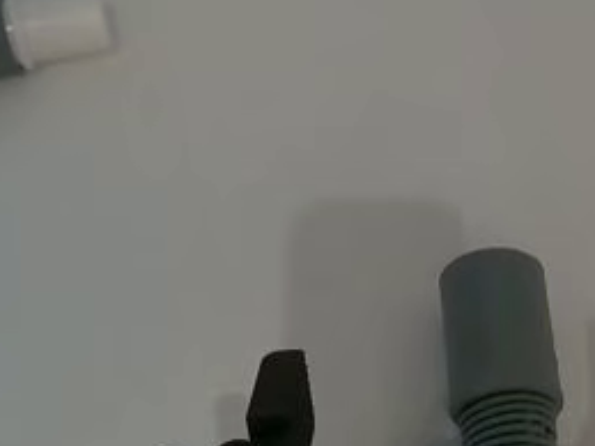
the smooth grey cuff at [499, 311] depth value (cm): 19.9
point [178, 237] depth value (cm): 25.9
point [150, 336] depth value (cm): 24.7
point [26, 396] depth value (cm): 24.3
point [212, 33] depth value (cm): 29.1
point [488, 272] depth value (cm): 20.7
